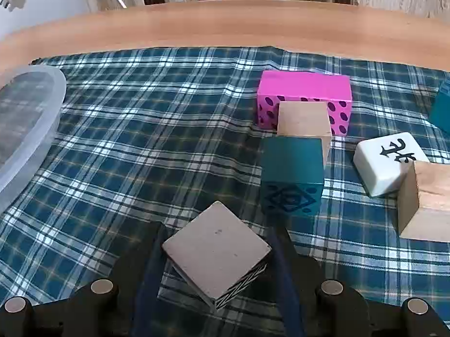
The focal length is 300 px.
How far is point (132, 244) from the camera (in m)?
0.15
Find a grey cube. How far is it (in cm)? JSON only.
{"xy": [216, 252], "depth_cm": 10.7}
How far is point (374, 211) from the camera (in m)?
0.14
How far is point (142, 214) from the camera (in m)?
0.16
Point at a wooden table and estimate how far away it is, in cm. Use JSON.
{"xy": [214, 22], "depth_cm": 33.6}
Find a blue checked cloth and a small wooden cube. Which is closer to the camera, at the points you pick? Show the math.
Blue checked cloth: pixel (142, 125), depth ≈ 21.6 cm
Small wooden cube: pixel (304, 119), depth ≈ 15.5 cm
Compare the depths: 15.5 < 21.6
Closer: small wooden cube
